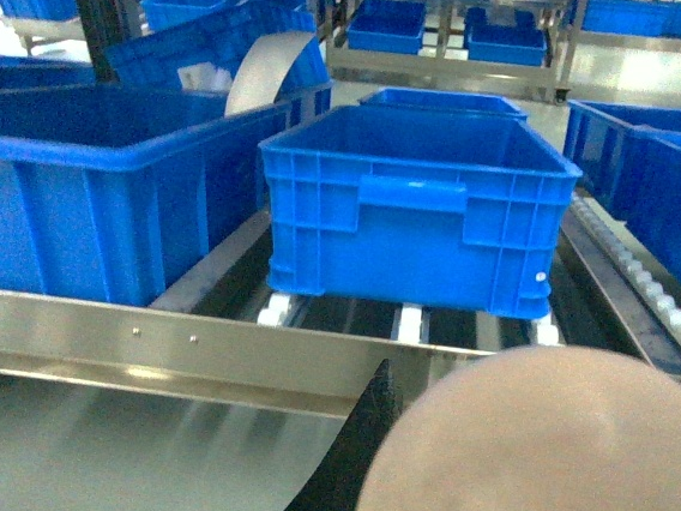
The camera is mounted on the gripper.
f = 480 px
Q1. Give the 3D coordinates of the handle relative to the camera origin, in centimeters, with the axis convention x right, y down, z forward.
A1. [-1.5, -6.2, 46.6]

